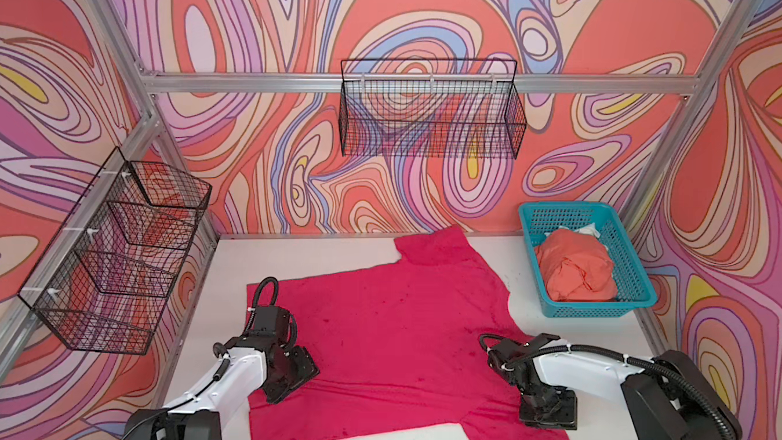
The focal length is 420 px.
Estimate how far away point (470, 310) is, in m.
1.069
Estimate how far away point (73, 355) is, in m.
0.745
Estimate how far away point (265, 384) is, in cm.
82.1
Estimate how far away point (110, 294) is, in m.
0.769
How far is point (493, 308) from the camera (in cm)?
107.1
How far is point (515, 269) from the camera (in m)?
1.170
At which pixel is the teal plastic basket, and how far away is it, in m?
(535, 221), 1.207 m
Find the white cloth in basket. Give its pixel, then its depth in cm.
(593, 233), 120.3 cm
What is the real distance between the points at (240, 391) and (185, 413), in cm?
9.7
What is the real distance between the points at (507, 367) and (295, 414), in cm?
45.9
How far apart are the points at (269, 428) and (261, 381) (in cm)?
29.7
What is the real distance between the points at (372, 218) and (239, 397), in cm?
76.5
